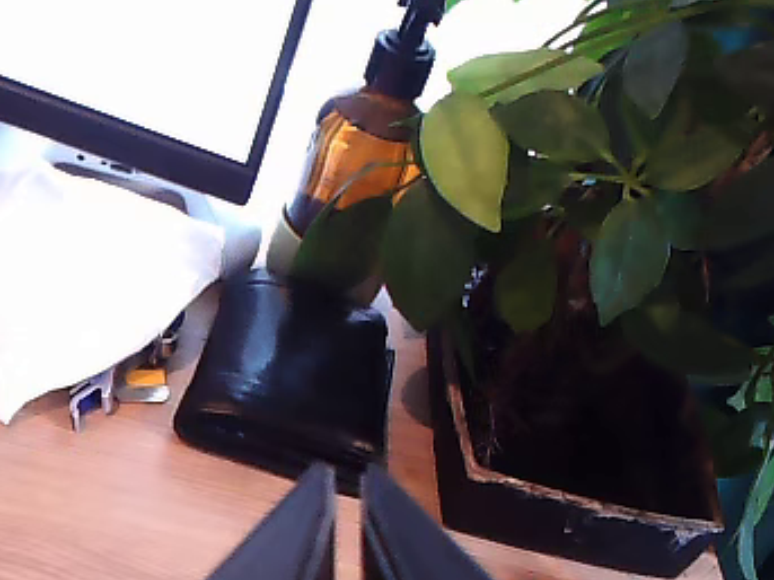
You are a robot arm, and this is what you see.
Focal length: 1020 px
[request] If the arm adds an item to the left end of the row formed by the potted plant and the black wallet, which one does it go next to, the black wallet or the potted plant?
[reply] The black wallet.
[request] A crop window is centered on the black wallet. To re-center it on the potted plant, which way should it slide, right or left?
[reply] Right.
[request] Scanning the photo from its right edge to its left, does the centre come before or after the plant pot at [655, 540]?
[reply] After.
[request] If a marble started at the plant pot at [655, 540] and rolled straight toward the left edge of the photo, would it cross the photo's centre line?
[reply] Yes.
